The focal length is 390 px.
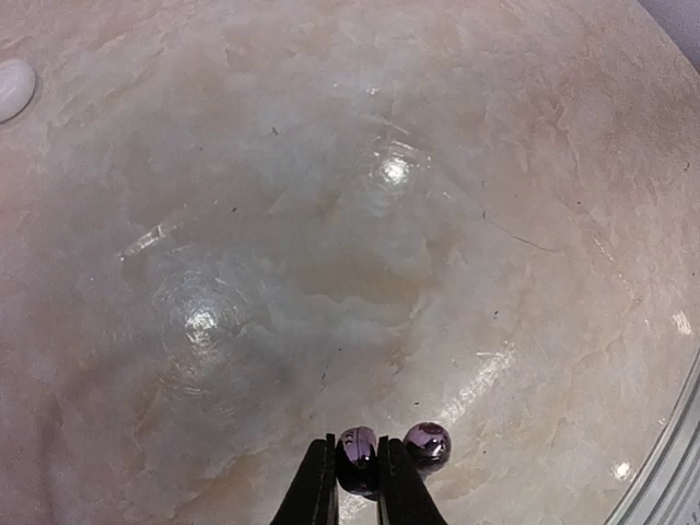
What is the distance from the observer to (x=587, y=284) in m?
0.196

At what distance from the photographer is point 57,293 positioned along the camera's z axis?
0.142 m

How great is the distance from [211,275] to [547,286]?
0.553 ft

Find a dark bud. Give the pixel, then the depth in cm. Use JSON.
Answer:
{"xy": [358, 447], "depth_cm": 8.6}

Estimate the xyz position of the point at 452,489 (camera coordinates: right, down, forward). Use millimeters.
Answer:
(47, 106, 156)

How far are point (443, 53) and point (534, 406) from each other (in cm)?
21.4

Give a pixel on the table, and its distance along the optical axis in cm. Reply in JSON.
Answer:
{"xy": [328, 219], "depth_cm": 17.5}

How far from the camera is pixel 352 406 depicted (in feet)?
0.516

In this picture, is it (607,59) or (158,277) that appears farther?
(607,59)

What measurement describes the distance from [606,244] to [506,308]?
3.67 inches

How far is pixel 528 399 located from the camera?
0.173m

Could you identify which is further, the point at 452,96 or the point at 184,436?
the point at 452,96

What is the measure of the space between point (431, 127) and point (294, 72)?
0.264 feet

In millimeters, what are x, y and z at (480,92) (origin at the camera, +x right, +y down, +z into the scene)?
(80, -105, 214)

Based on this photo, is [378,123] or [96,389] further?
[378,123]

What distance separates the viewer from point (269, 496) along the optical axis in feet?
0.462

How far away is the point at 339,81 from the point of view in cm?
19.5

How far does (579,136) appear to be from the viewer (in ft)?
0.738

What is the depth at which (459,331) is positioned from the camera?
17.4 centimetres
